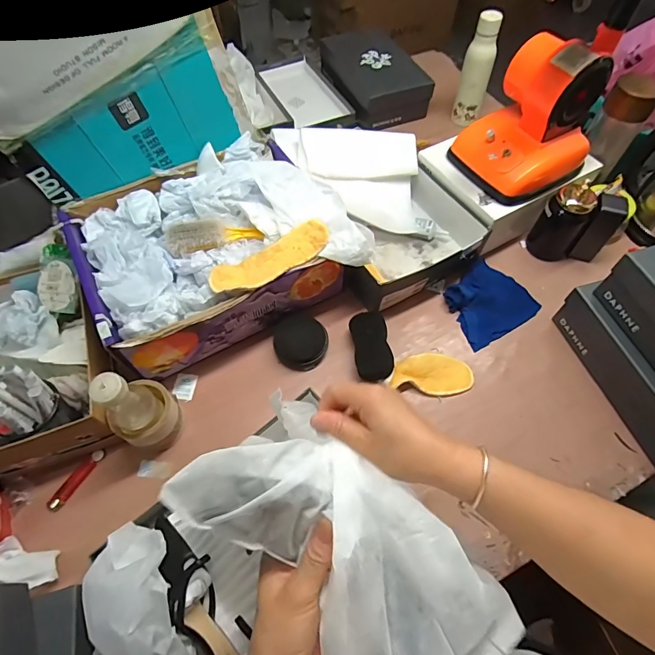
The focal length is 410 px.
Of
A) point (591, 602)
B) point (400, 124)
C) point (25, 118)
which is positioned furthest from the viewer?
point (400, 124)

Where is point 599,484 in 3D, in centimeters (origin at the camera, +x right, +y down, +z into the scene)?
(40.6, 23.4, 61.8)

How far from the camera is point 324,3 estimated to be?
87.37 inches

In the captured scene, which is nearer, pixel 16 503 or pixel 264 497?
pixel 264 497

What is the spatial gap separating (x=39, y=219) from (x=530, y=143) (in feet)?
2.822

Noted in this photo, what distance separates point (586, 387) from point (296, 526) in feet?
1.958

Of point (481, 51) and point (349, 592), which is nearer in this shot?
point (349, 592)

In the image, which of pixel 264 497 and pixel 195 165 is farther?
pixel 195 165

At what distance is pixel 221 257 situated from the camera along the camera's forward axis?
0.683 meters

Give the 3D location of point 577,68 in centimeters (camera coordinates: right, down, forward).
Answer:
(38.5, -39.9, 63.8)

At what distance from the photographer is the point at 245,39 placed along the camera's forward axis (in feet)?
7.873

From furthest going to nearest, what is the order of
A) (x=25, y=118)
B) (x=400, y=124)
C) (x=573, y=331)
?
(x=400, y=124) > (x=573, y=331) > (x=25, y=118)

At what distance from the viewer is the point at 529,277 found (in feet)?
2.697

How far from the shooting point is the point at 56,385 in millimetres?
608

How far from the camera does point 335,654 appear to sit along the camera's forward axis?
275mm

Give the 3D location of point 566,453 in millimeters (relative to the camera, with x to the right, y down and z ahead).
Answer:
(367, 193, 635)

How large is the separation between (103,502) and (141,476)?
0.212ft

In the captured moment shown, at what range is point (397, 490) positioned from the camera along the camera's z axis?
12.80 inches

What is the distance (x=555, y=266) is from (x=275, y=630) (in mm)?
811

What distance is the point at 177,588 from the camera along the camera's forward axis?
18.96 inches

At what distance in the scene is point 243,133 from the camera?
2.530 ft

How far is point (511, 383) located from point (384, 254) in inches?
13.30

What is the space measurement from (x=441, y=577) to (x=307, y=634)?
103mm
